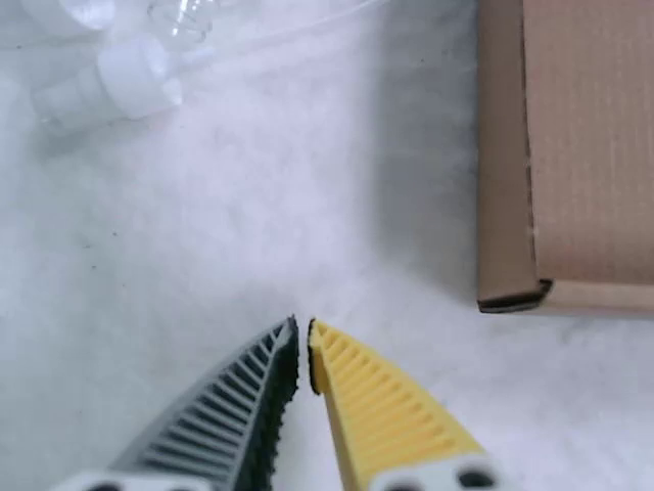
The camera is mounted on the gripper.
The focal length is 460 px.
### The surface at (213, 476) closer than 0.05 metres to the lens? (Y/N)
N

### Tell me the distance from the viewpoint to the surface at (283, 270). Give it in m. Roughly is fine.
0.16 metres

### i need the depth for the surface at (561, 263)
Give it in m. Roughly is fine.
0.14 metres

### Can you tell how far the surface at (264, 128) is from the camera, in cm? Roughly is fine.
16 centimetres

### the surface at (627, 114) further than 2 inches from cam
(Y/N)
Y

